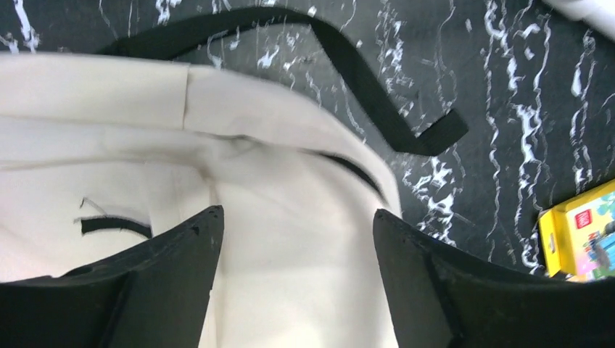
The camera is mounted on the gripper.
Q: Euclidean distance, fingertips → the bag at (x=143, y=141)?
A: The gap is 6.2 inches.
Q: Euclidean distance, fingertips → the box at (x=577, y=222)?
A: The gap is 13.8 inches.
